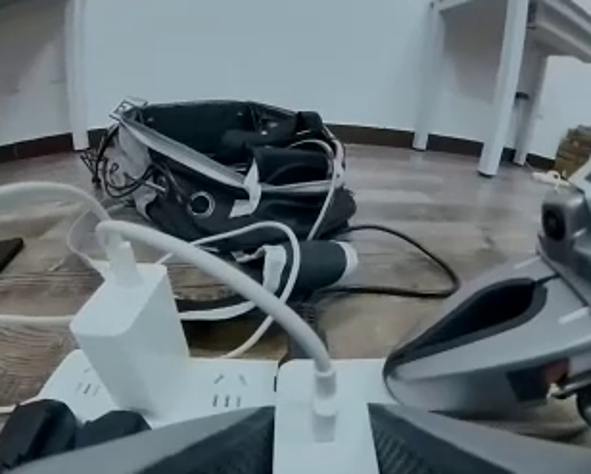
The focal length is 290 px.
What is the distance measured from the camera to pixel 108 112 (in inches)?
46.45

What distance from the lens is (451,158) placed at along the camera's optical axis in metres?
1.266

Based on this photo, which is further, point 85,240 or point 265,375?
point 85,240

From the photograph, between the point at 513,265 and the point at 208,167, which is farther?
the point at 208,167

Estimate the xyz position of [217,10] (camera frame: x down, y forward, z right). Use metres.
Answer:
(-0.964, 1.074, -0.339)

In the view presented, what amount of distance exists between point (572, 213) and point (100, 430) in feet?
0.785

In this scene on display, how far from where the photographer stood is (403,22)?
46.35 inches

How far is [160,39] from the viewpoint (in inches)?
42.88

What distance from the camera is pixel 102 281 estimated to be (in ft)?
0.950

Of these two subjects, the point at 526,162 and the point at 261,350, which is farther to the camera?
the point at 526,162

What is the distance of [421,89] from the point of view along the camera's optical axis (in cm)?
133.2

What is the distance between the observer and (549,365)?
85mm

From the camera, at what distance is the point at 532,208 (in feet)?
2.088

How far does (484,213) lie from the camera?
1.787 feet

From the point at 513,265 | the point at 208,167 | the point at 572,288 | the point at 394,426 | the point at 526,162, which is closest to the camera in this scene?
the point at 394,426

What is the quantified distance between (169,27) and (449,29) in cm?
129.7

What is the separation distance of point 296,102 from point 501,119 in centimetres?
86.1

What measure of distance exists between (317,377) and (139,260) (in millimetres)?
318

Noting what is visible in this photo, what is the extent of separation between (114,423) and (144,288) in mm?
64

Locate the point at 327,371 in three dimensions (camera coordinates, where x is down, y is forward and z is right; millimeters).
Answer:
(40, 79, 9)

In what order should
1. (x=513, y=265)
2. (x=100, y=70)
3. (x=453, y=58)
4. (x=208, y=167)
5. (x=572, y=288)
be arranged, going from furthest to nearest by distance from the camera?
1. (x=453, y=58)
2. (x=100, y=70)
3. (x=208, y=167)
4. (x=513, y=265)
5. (x=572, y=288)

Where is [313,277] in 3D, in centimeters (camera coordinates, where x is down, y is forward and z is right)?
(2.8, 19.7, 1.2)
